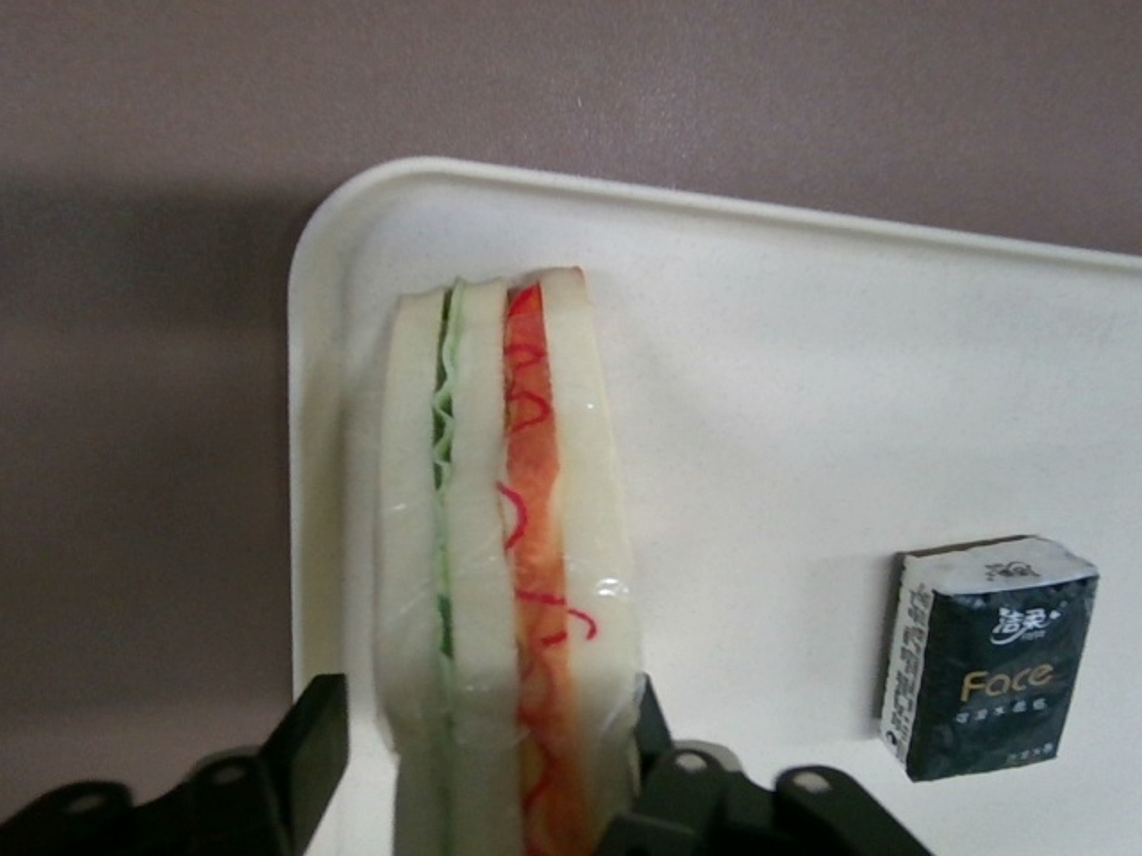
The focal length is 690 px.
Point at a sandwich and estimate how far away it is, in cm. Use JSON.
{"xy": [479, 571], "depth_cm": 12.5}
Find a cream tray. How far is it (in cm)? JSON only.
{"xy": [768, 357], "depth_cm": 19.9}
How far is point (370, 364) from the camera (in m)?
0.182
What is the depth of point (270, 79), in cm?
15.9
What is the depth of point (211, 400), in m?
0.180
